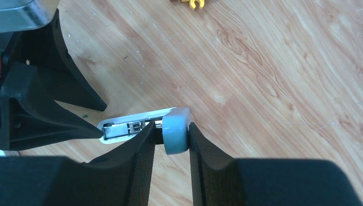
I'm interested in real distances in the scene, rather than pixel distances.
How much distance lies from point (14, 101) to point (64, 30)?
144 millimetres

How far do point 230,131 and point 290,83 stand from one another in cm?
12.1

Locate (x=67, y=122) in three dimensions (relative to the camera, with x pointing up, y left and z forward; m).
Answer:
(-0.017, 0.094, 0.152)

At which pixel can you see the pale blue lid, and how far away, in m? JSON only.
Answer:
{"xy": [176, 130], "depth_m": 0.128}

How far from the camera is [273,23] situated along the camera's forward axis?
0.893ft

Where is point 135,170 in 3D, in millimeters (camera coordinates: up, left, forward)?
(-26, 17, 71)

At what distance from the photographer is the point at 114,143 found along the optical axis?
8.90 inches

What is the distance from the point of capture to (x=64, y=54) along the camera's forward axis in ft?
0.511

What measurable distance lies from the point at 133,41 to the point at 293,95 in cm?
24.6

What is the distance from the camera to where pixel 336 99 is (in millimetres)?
296

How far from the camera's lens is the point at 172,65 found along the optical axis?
9.60 inches

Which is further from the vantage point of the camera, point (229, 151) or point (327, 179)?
point (229, 151)

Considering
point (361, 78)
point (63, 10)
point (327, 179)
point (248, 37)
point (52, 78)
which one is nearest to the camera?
point (327, 179)

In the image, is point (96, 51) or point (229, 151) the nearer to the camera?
point (96, 51)

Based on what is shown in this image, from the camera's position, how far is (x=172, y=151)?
0.132 m

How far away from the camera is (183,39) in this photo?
9.71 inches

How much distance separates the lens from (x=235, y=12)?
261mm

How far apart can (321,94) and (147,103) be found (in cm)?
27.2
